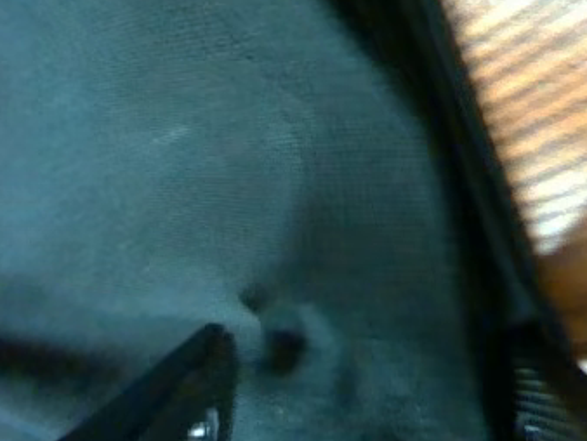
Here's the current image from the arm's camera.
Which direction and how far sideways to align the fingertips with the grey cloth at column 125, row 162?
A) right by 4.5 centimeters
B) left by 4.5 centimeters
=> B
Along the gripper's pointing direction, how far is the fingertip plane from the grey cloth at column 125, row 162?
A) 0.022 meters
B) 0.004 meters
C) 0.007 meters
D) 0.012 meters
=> A
